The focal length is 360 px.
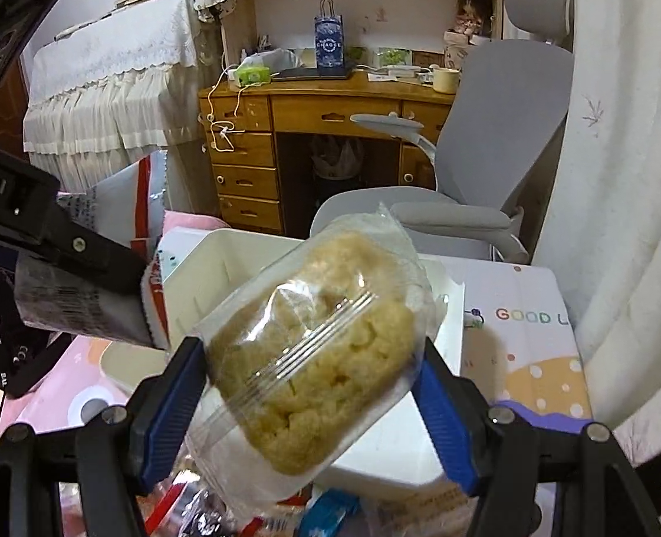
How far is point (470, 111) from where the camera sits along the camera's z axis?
0.820m

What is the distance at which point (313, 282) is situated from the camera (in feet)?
0.371

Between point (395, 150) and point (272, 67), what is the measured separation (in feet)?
2.208

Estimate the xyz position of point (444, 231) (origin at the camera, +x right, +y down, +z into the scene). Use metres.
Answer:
(0.190, -0.059, 0.578)

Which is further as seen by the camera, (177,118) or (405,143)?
(177,118)

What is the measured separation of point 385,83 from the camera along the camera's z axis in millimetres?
1194

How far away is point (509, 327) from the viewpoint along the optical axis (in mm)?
408

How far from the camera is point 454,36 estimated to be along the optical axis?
1.191m

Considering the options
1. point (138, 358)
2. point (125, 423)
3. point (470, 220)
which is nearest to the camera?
point (125, 423)

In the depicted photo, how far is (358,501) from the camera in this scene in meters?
0.254

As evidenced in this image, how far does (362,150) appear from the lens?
160.4 cm

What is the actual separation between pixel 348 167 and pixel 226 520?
1556 millimetres

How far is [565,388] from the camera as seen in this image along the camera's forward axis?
0.330 meters

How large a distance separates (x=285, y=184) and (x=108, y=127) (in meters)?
0.916

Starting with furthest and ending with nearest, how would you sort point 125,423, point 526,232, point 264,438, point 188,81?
point 188,81
point 526,232
point 264,438
point 125,423

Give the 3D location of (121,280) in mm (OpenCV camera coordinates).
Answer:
(-80, 5, 122)

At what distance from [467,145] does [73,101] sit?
6.180 feet

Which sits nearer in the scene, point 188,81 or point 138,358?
point 138,358

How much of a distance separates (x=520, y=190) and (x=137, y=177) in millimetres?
697

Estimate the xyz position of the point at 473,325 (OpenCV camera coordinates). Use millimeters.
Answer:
(176, 71, 416)

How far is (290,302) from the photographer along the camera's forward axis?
0.362 ft

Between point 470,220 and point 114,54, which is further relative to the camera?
point 114,54

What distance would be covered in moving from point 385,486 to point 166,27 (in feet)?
5.543
